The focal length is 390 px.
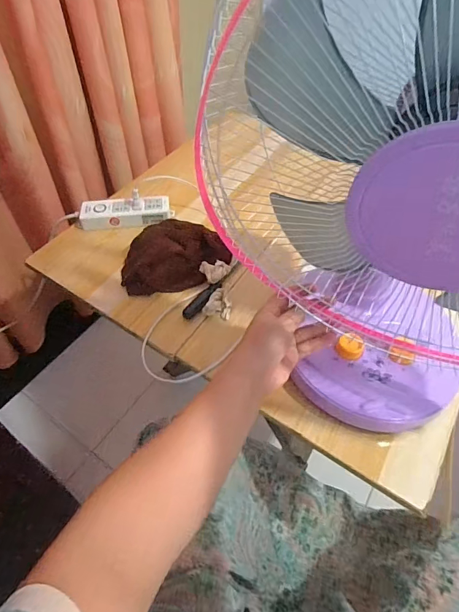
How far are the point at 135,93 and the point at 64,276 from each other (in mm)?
550

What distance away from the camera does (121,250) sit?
2.354 feet

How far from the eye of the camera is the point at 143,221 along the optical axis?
2.376ft

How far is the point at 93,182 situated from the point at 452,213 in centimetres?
89.7

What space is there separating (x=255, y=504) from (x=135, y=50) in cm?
97.5

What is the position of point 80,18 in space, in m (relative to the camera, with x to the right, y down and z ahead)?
(-0.309, -0.598, 0.746)

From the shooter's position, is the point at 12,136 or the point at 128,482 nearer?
the point at 128,482

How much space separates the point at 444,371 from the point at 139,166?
0.86 m

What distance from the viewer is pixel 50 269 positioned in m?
0.65

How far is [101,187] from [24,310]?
395 mm

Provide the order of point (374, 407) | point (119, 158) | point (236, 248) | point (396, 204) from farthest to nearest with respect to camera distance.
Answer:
point (119, 158) > point (374, 407) > point (236, 248) > point (396, 204)

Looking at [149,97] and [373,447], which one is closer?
[373,447]

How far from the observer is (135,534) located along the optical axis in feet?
1.03

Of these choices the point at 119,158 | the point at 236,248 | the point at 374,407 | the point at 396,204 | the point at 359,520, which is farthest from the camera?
the point at 119,158

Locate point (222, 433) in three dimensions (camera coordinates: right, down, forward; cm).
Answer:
(-0.8, 11.7, 37.9)

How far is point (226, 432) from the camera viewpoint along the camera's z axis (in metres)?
0.38

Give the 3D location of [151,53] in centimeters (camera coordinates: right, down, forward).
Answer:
(-19.1, -62.1, 90.3)

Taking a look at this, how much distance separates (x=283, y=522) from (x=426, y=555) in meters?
0.24

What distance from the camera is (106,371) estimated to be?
50.35 inches

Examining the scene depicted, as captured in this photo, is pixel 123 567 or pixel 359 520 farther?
pixel 359 520

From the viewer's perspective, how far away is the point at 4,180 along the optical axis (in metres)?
0.83

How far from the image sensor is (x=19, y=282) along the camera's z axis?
98.9 centimetres

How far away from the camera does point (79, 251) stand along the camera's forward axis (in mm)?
698
